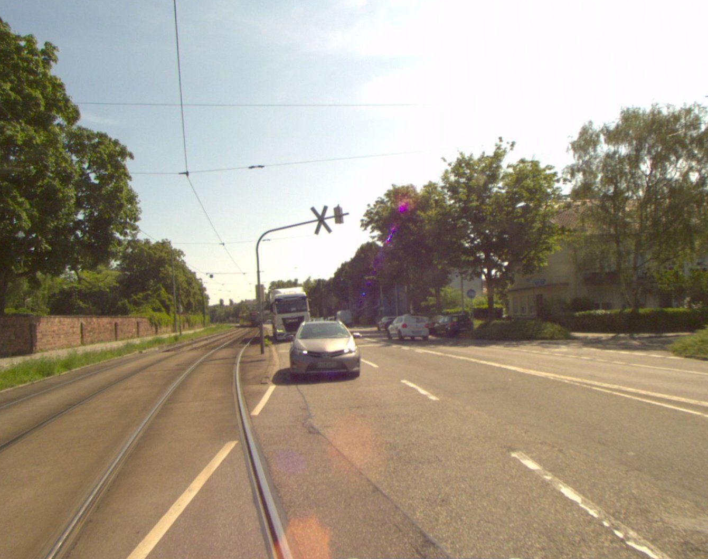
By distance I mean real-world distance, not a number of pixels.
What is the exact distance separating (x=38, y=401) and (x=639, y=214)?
28740mm

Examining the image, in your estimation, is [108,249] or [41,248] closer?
[41,248]

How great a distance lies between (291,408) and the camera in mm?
8709

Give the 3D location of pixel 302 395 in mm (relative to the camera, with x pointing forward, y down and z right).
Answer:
(9940, 2457, -1086)

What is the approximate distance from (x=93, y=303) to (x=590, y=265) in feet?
224

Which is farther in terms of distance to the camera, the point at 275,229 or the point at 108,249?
the point at 108,249

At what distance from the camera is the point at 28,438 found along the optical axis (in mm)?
7087

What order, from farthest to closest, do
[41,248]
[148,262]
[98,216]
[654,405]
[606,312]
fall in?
1. [148,262]
2. [606,312]
3. [98,216]
4. [41,248]
5. [654,405]

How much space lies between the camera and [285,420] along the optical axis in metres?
7.58

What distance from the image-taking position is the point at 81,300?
2763 inches

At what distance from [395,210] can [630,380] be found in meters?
31.1

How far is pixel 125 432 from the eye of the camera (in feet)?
23.8

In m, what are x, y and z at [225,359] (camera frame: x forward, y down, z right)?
(19.29, 3.29, -5.22)

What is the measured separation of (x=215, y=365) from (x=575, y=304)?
25062 millimetres

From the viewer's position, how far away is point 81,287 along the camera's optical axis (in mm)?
72747

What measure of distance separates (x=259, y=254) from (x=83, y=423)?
12895mm

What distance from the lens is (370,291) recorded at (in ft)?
255

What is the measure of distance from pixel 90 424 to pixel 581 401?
8471 millimetres

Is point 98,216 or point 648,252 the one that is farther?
point 648,252

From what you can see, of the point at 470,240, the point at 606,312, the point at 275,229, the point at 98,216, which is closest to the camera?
the point at 275,229

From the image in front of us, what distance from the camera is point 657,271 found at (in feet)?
91.7

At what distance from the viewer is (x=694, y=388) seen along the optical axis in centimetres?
936

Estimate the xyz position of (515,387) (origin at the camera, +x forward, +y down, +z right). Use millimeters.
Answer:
(10284, 2354, 3505)
